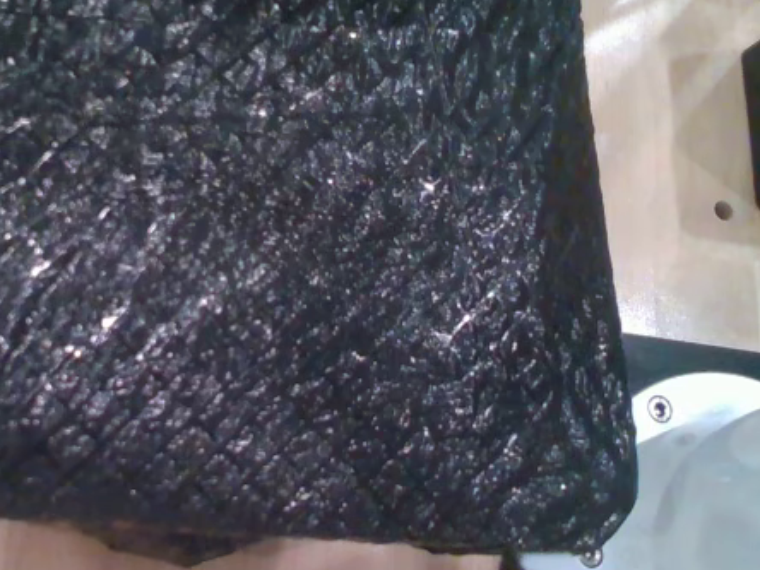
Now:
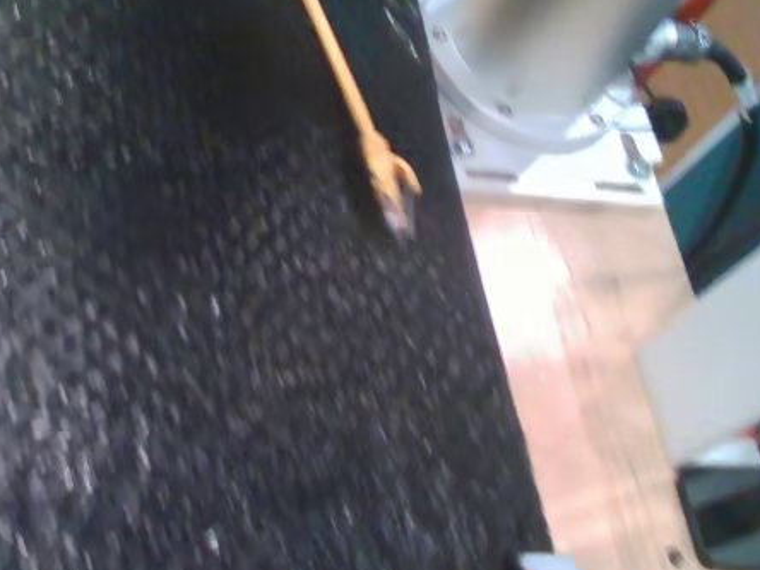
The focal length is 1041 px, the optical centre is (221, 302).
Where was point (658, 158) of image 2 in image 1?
out of view
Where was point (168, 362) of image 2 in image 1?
out of view
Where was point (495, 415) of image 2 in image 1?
out of view
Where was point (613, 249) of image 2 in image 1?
out of view
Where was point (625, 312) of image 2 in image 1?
out of view
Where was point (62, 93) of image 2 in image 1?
out of view
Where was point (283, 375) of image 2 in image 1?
out of view
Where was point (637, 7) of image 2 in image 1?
out of view
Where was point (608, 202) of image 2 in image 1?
out of view
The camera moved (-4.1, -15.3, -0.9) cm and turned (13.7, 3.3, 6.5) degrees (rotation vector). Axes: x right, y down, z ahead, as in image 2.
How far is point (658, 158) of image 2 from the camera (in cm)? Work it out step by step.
Same point in image 1: out of view, so can't triangulate
Estimated depth ≈ 57.2 cm
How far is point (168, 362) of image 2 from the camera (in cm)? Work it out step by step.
Same point in image 1: out of view, so can't triangulate
Estimated depth ≈ 34.6 cm
